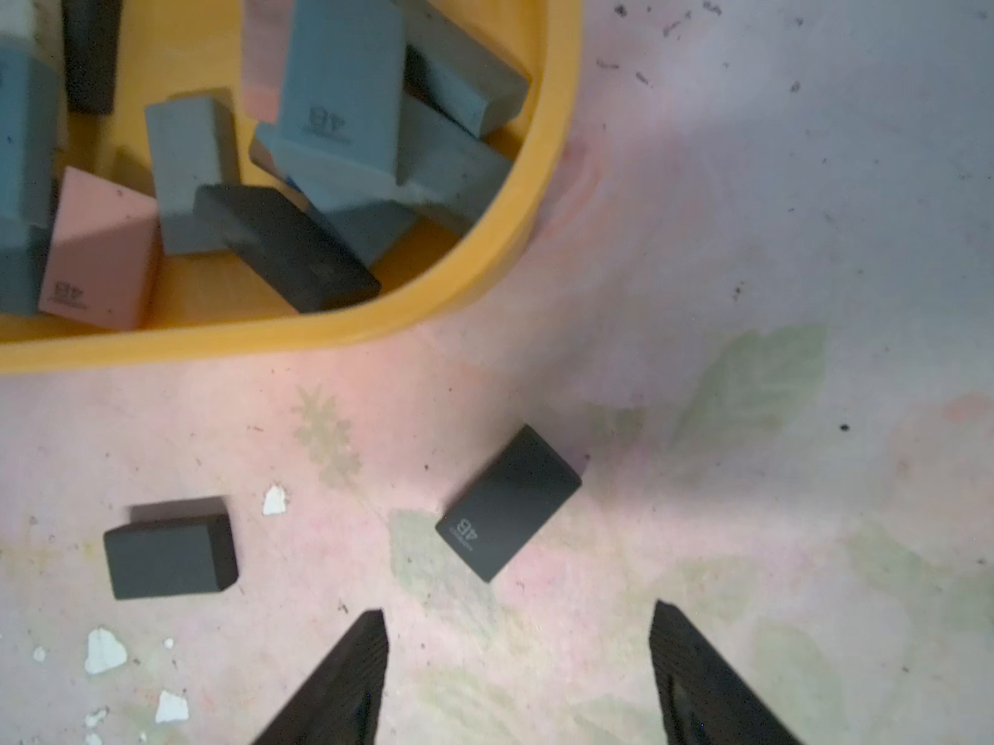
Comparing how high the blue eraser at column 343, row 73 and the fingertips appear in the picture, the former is higher.
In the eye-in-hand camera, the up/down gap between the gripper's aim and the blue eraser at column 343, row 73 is 4.1 in up.
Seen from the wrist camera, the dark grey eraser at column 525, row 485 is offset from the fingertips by 0.2 in right.
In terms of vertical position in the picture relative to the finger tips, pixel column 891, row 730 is further down.
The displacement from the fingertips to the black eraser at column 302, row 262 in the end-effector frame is 2.2 in left, 2.6 in up and 2.0 in forward.
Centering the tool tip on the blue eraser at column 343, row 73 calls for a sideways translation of 1.5 in left.
